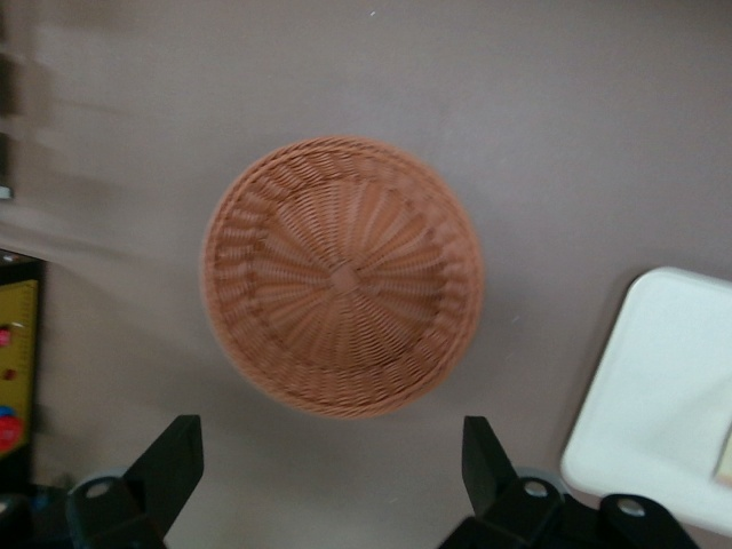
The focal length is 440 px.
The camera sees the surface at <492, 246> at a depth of 48.3 centimetres.
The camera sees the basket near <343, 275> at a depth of 49.3 centimetres.
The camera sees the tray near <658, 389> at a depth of 48.4 centimetres.
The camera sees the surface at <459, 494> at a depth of 54.2 centimetres.
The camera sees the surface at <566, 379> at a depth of 49.9 centimetres.
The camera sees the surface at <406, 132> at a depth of 47.3 centimetres.
